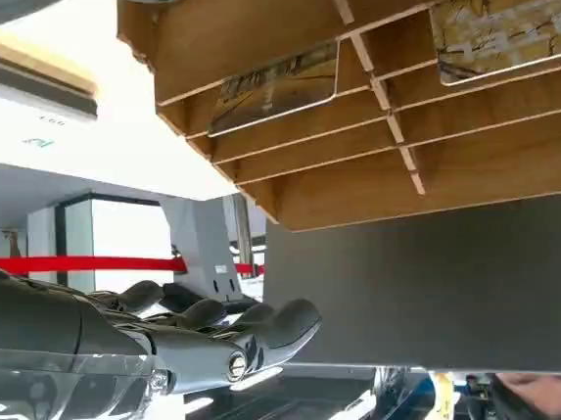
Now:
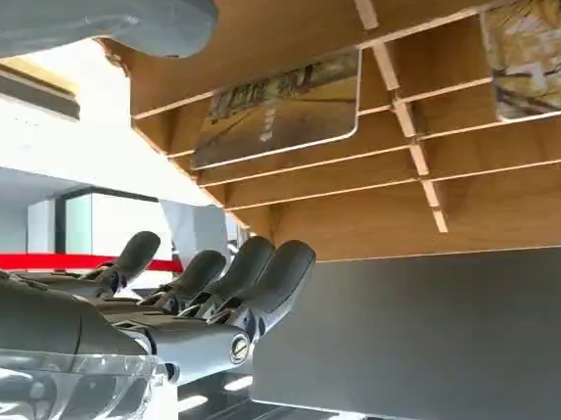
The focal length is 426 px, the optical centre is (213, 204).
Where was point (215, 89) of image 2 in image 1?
[225, 77]
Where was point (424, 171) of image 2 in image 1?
[400, 139]
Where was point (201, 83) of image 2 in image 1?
[213, 73]
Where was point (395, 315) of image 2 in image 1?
[386, 276]
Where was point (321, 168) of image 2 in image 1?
[315, 143]
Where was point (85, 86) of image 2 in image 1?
[104, 86]
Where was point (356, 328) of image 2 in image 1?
[353, 290]
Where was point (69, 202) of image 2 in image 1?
[68, 209]
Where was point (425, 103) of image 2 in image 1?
[397, 82]
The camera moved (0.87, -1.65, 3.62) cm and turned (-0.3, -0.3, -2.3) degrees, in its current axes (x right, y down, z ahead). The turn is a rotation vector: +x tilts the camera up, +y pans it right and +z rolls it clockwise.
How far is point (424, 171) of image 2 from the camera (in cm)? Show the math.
Match in image 1: (400, 139)
Lens distortion: small
Without the rotation = (400, 139) rotated by (0.3, 0.3, 2.3) degrees = (405, 144)
Parallax in y = 144 - 171 = -27 px
Pixels from centre = 144 - 204 = -60 px
Depth = (focal length * move down - pixels from centre * move ahead) / parallax = (426 * (-1.65) - (-60) * 3.62) / (-27) = (-702.9 - (-217.2)) / (-27) = -485.7 / (-27) = 18.0 cm
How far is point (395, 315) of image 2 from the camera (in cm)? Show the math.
Match in image 1: (386, 276)
Lens distortion: small
Without the rotation = (386, 276) rotated by (0.3, 0.3, 2.3) degrees = (385, 281)
Parallax in y = 281 - 315 = -34 px
Pixels from centre = 281 - 204 = 77 px
Depth = (focal length * move down - pixels from centre * move ahead) / parallax = (426 * (-1.65) - 77 * 3.62) / (-34) = (-702.9 - 278.74) / (-34) = -981.64 / (-34) = 28.9 cm
